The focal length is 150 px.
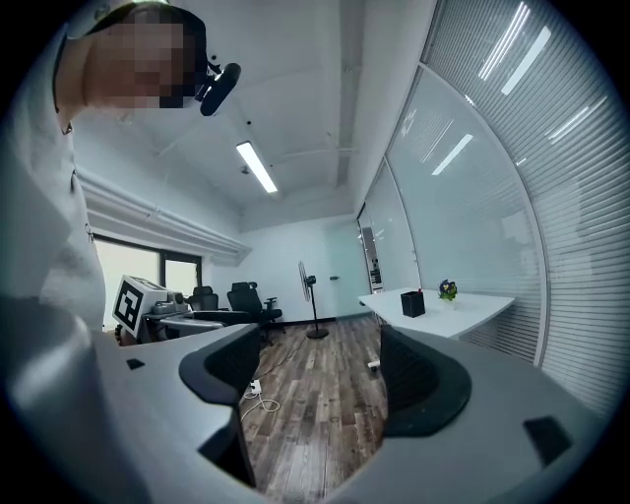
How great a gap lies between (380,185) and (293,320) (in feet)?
10.625

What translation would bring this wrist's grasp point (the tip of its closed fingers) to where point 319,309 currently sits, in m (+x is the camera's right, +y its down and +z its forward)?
(0.084, 1.280, 3.178)

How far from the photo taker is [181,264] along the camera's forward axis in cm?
227.9

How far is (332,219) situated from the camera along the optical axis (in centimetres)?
362.3

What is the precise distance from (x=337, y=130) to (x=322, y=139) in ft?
1.256

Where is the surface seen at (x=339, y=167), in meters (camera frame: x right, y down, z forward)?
(0.559, -2.031, 3.317)

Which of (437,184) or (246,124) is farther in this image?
(246,124)

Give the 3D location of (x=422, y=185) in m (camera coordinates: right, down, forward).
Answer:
(0.904, -0.559, 1.046)

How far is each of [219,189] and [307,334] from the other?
3707 millimetres

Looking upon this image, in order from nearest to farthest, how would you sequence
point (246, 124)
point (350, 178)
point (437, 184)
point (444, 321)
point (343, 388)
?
point (444, 321) < point (437, 184) < point (343, 388) < point (246, 124) < point (350, 178)

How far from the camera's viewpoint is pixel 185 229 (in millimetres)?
1843

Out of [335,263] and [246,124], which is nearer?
[246,124]

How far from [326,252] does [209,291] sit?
2555 mm

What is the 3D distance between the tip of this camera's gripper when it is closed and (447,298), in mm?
807

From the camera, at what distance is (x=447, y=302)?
0.576 metres

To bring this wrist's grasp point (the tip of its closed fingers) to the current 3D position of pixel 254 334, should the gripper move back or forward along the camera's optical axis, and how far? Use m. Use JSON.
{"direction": "back", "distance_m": 0.026}

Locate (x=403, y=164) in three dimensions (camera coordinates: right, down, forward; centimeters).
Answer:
(87.5, -87.3, 125.3)

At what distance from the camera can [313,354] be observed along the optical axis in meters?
1.848

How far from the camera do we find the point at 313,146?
2.528 m

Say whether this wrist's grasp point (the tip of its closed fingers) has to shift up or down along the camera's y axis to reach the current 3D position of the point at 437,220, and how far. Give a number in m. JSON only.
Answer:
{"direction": "up", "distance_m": 0.298}

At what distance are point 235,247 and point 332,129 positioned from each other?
316.4cm

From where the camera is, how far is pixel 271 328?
3.142 m

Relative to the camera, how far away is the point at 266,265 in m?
3.569

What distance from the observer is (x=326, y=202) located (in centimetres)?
373.4

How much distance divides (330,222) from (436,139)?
9.583ft

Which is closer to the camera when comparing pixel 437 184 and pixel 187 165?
pixel 437 184

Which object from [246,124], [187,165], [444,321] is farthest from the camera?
[187,165]
